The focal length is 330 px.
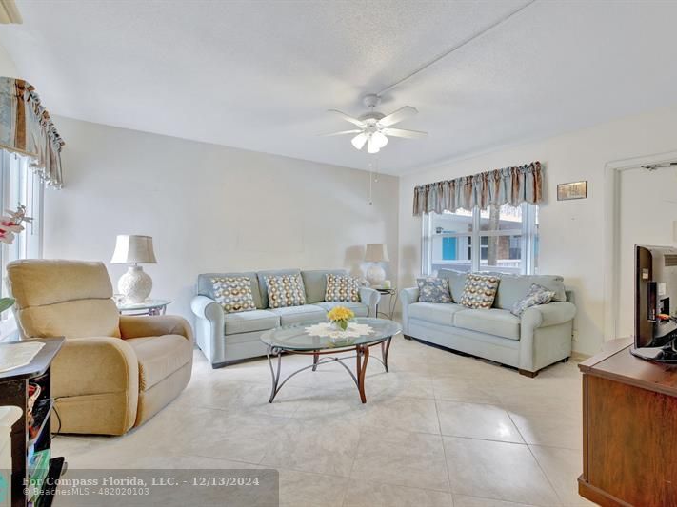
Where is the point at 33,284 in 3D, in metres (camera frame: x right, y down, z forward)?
(-1.84, 0.19, 2.07)

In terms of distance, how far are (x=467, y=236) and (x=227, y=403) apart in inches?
147

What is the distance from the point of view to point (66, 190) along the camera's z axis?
3.31 metres

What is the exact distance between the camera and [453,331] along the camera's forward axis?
140 inches

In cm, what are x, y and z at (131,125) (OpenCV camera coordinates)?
(-212, -132, 348)

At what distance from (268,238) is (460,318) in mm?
2590

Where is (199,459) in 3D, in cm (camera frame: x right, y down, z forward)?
(-75, 112, 181)

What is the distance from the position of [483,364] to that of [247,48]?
335 centimetres

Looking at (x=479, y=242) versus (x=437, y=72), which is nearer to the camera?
(x=437, y=72)

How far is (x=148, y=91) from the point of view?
2.72m

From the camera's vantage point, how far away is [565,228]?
3513mm

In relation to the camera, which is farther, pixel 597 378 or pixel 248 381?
pixel 248 381

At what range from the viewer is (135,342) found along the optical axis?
97.9 inches

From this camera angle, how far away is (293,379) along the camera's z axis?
2.92 meters

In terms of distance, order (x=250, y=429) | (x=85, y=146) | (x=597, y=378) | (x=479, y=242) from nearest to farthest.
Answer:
(x=597, y=378) → (x=250, y=429) → (x=85, y=146) → (x=479, y=242)

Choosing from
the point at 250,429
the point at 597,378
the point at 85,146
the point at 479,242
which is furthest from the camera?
the point at 479,242

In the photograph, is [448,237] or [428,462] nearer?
[428,462]

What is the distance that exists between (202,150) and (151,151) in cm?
53

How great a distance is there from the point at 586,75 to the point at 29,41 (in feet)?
12.1

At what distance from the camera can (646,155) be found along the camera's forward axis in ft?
9.57

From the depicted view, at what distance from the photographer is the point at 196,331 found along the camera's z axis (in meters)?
3.80

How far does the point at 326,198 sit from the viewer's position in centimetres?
489

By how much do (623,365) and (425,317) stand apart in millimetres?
2506
